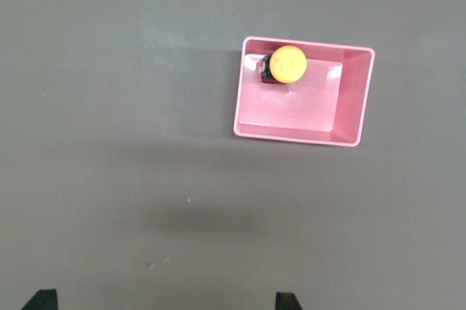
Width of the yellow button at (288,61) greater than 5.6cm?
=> no
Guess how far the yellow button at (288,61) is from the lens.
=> 15.4in
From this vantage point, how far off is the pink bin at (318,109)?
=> 18.8in
